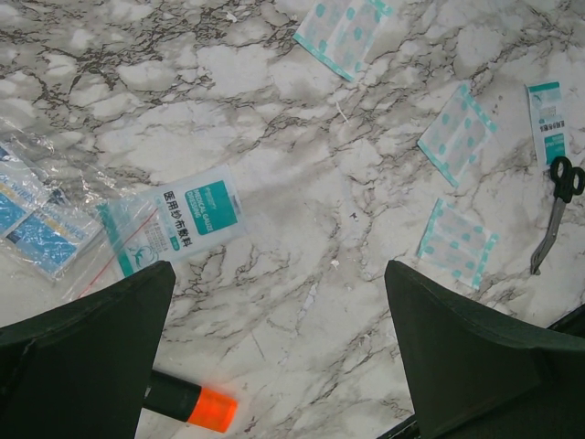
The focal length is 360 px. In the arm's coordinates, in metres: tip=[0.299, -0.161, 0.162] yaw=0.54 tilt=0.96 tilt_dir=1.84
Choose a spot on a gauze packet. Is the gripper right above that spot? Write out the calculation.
Gauze packet: pixel (196, 212)
Going straight down, the gripper lands at: (223, 254)
Error right in the image ≈ -0.021 m
Error up in the image ≈ 0.033 m
Image right, in the arm's axes = (cos(yaw), sin(yaw)) = (cos(0.54), sin(0.54)) = (0.858, 0.514)
Image up, in the arm's axes = (-sin(yaw), cos(yaw)) = (-0.514, 0.858)
Move = error right × image right + error up × image up = -0.021 × (0.858, 0.514) + 0.033 × (-0.514, 0.858) = (-0.035, 0.018) m
New position = tip + move = (0.299, -0.161) + (-0.035, 0.018) = (0.264, -0.143) m
Distance to move = √((-0.035)² + 0.018²) = 0.039 m
Lined up (within 0.02 m)? 0.039 ≥ 0.02, so no
